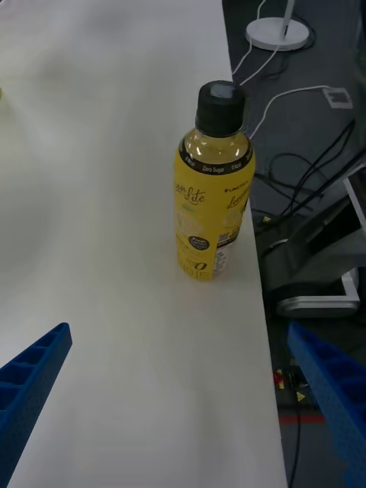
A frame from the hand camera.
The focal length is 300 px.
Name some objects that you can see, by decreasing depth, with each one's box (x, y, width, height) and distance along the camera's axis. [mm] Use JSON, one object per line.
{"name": "white round lamp base", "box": [246, 18, 64, 33], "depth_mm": 2168}
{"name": "black cable", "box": [261, 11, 55, 69], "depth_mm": 2024}
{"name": "black cable", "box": [268, 152, 59, 29], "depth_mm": 1538}
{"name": "black cable", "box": [255, 172, 58, 22], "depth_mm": 1456}
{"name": "black cable", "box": [256, 175, 57, 36], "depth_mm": 1442}
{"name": "black cable", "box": [288, 391, 13, 97], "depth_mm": 760}
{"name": "yellow bottle", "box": [174, 81, 81, 199], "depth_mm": 205}

